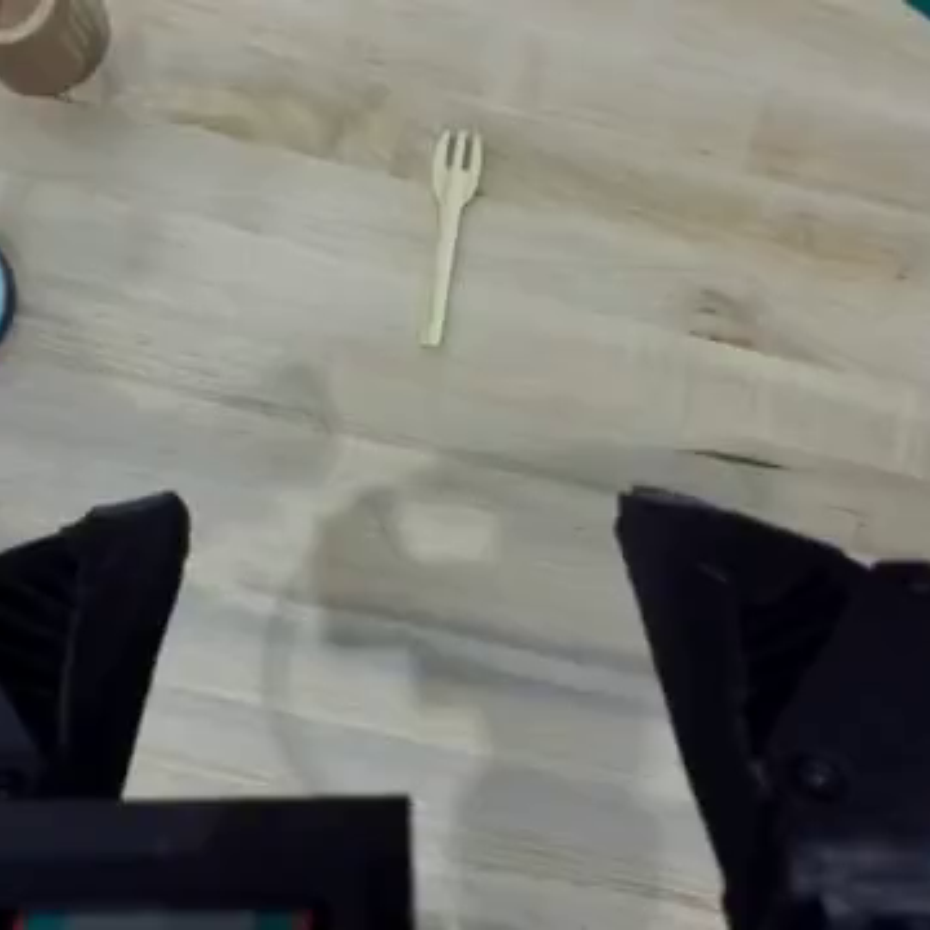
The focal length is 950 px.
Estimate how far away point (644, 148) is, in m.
0.497
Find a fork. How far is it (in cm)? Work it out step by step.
Pixel: (455, 156)
Endpoints: (448, 302), (459, 129)
Span in the image = sqrt((459 - 448)^2 + (302 - 129)^2) = 173 px
Real span: about 9.0 cm
Depth = focal length * real span / span in the image = 950 * 9.0 / 173 = 49.4 cm
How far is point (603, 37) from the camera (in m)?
0.498
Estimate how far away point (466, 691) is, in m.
0.488
